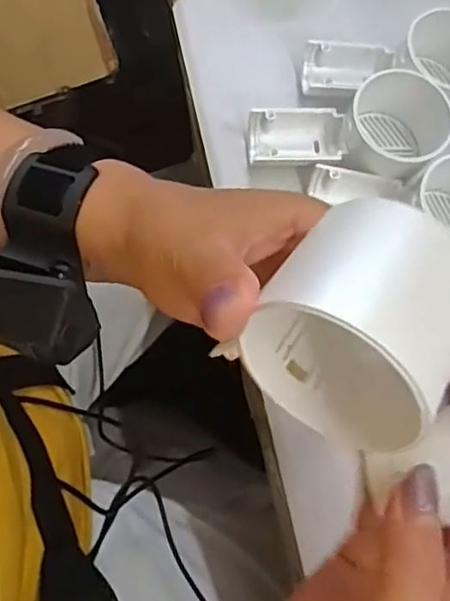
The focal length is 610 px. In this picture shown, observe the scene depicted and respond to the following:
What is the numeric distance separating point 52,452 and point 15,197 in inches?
7.49

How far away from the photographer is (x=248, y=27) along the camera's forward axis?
406 millimetres

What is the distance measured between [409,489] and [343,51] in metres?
0.275

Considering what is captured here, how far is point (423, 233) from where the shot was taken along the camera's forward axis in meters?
0.176

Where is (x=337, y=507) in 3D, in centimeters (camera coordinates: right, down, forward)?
(5.5, 9.9, 31.4)

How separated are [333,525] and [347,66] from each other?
27.1cm

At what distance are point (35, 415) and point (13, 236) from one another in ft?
0.540

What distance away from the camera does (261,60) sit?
0.400 m

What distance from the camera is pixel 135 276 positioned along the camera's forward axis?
0.264 m

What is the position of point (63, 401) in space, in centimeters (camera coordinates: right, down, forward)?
(-10.9, 6.6, 42.8)

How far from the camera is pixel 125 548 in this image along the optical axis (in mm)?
507

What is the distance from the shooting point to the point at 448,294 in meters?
0.175

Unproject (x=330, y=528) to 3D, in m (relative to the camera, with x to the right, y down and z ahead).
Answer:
(0.051, 0.107, 0.311)

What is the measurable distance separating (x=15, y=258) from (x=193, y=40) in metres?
0.218

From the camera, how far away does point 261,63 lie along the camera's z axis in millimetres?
400

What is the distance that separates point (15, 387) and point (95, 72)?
0.229 meters

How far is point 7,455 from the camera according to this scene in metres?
0.337

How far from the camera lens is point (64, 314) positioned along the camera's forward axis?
0.254m
